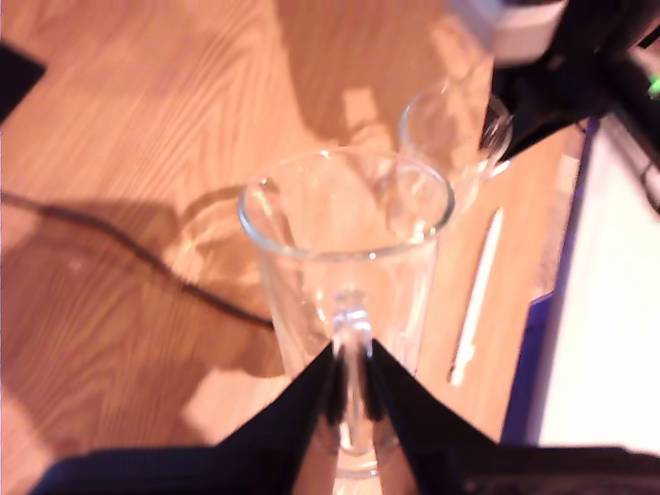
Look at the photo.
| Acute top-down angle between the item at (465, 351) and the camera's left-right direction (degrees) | 71 |
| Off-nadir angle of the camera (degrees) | 17 |
